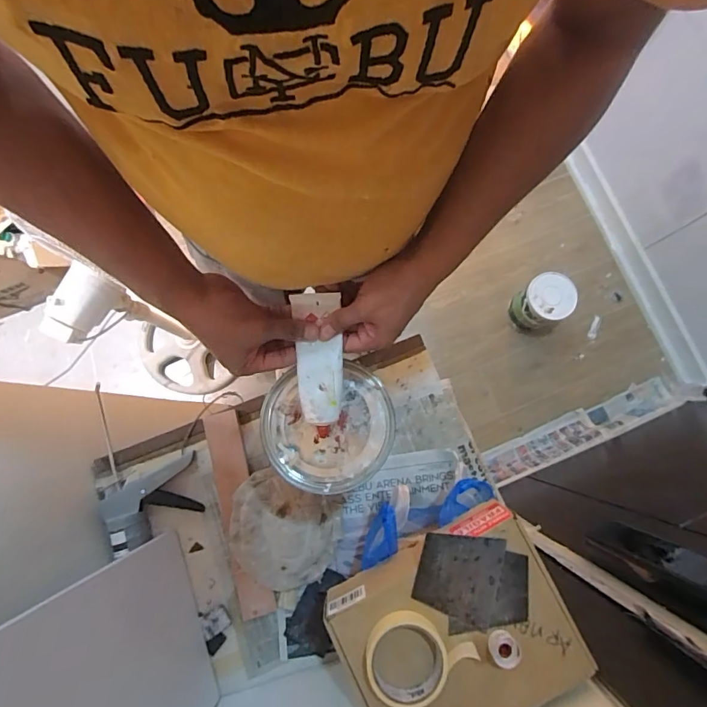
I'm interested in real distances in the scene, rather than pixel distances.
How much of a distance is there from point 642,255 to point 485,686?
1.77 meters

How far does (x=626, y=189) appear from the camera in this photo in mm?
1647

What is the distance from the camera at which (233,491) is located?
69.2cm

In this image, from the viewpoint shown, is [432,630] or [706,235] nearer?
[432,630]

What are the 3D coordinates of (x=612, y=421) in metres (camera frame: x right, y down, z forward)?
(1.023, 0.266, 1.711)

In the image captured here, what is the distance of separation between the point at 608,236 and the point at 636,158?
1.170 ft

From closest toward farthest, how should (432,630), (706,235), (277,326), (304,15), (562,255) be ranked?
1. (304,15)
2. (277,326)
3. (432,630)
4. (706,235)
5. (562,255)

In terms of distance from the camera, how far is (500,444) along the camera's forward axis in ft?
5.62

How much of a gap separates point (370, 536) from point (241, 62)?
1.918 ft

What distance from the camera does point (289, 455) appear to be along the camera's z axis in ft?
1.69

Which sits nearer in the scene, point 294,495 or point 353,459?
point 353,459

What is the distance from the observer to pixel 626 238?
1.76 metres

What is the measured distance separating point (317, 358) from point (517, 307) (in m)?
1.46

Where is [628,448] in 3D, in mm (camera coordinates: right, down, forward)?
(1059, 366, 1672)

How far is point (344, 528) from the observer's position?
2.307 ft

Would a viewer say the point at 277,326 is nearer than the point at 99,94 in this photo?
No

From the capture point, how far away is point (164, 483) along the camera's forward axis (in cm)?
69.9

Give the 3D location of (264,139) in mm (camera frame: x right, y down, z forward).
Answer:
(-54, -129, 258)

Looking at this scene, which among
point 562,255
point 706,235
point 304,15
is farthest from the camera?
point 562,255

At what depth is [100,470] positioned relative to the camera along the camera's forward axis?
2.299ft

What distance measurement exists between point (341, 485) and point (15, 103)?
1.505 ft

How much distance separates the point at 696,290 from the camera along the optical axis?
158.6cm

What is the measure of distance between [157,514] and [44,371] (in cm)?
138.2
